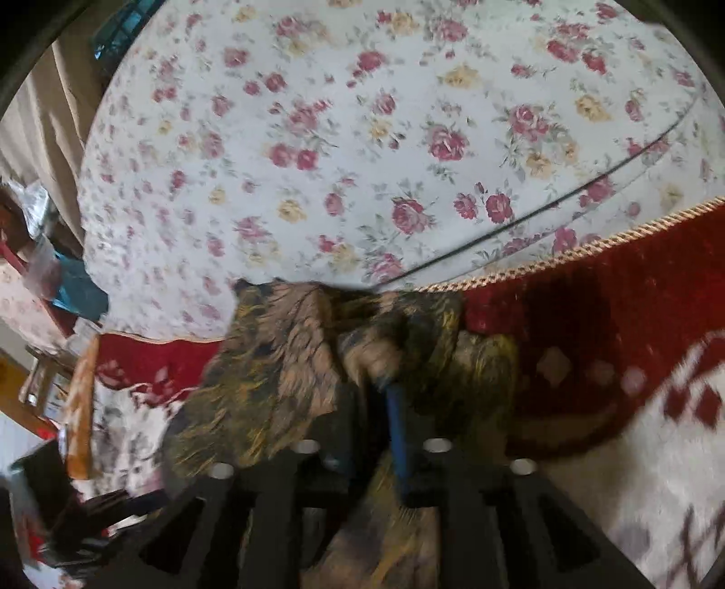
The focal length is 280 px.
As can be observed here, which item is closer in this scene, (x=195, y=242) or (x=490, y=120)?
(x=490, y=120)

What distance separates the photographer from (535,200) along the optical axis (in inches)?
6.02

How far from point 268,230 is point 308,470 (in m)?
0.228

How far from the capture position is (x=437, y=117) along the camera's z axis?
0.509 feet

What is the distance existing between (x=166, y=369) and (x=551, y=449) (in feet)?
1.712

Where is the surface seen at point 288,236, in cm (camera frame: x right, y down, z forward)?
(-6.9, -7.7, 24.0)

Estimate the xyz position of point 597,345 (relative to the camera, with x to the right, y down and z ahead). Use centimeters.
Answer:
(14.6, 1.5, 12.9)

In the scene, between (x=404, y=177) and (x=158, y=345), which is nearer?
(x=404, y=177)

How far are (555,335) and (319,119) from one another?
0.244m

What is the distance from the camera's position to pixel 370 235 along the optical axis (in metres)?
0.214

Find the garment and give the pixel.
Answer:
(281, 363)

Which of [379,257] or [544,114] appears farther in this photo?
[379,257]

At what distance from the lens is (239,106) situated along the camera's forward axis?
0.648ft

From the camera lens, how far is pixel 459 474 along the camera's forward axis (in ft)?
0.219

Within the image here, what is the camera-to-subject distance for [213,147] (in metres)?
0.226

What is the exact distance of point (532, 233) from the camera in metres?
0.168

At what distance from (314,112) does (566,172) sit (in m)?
0.203

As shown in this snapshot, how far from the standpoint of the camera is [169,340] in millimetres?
462
